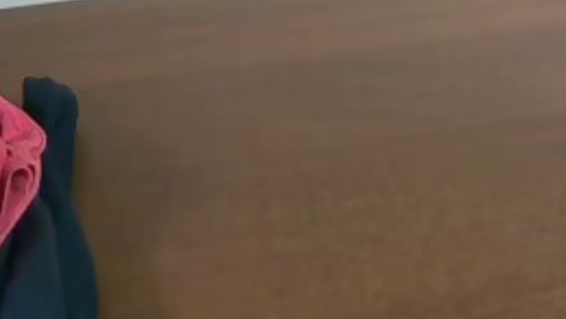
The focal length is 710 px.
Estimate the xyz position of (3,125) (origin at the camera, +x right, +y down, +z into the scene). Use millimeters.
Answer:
(-132, -16, 329)

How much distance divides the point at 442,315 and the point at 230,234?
0.360 feet

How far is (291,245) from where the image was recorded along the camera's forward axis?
348 mm

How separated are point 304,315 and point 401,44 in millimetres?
251

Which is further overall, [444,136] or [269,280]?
[444,136]

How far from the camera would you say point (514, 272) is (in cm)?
32.7

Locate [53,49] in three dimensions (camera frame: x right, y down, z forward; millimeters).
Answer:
(-176, -84, 534)

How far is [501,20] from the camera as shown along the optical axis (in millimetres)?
521

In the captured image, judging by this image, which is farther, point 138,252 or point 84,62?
point 84,62

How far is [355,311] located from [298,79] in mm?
199

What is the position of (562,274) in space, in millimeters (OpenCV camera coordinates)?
(125, 51, 324)

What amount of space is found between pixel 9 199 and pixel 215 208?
119 millimetres

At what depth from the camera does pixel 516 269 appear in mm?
328

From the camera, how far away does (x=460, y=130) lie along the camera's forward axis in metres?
0.42

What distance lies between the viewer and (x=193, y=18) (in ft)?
1.82

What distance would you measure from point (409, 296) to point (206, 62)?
0.811ft

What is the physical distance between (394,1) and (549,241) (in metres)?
0.27

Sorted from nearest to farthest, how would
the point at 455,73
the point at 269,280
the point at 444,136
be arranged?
the point at 269,280 → the point at 444,136 → the point at 455,73

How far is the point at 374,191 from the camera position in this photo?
0.38 metres

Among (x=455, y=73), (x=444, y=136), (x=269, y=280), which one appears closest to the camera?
(x=269, y=280)

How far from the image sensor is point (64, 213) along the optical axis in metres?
0.34

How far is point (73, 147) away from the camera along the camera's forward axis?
1.332ft
